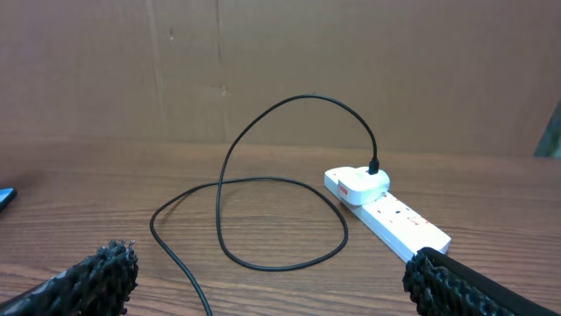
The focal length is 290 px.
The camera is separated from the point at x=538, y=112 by 55.6 centimetres.
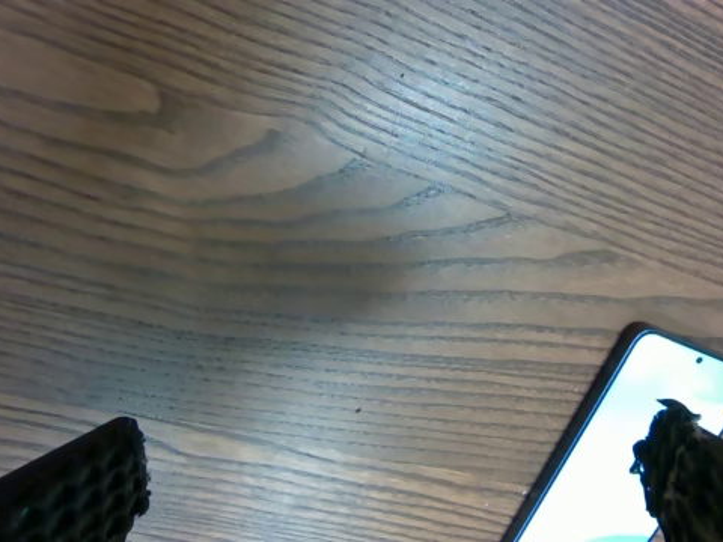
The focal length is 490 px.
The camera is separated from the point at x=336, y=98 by 17.3 centimetres.
